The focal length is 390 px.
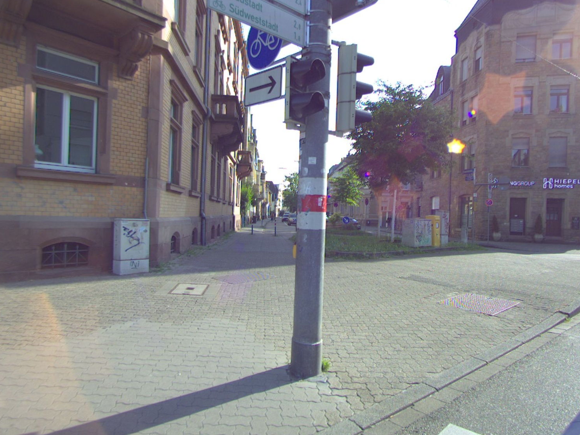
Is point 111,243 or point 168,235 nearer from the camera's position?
point 111,243

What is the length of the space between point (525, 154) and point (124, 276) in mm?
32256

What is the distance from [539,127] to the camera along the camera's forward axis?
2703 centimetres

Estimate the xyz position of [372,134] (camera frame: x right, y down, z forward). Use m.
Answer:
(3.61, -3.48, 17.02)

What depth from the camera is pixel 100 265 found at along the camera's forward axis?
24.5 feet

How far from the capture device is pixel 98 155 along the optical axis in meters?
7.53

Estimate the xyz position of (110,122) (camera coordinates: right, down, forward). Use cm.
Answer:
(-355, -181, 759)

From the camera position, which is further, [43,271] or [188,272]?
[188,272]

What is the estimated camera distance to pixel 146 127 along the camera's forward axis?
26.8 ft

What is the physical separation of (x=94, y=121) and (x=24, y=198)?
6.49 ft

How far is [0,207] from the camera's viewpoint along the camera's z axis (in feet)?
20.7

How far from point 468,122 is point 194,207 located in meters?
25.2

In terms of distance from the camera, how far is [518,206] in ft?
91.4

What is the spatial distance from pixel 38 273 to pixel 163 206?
291 centimetres

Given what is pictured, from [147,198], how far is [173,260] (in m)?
1.75

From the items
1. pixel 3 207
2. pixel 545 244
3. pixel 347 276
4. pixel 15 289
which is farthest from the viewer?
pixel 545 244

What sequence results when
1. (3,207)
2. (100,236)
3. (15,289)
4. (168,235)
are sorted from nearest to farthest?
(15,289) < (3,207) < (100,236) < (168,235)

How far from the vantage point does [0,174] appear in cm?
630

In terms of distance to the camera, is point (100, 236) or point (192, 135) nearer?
point (100, 236)

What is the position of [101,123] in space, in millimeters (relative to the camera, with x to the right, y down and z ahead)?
(-3690, -1772, 7539)

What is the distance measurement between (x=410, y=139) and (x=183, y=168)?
9527 mm

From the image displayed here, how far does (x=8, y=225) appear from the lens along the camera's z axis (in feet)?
20.8

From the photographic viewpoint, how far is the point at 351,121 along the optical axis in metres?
3.75
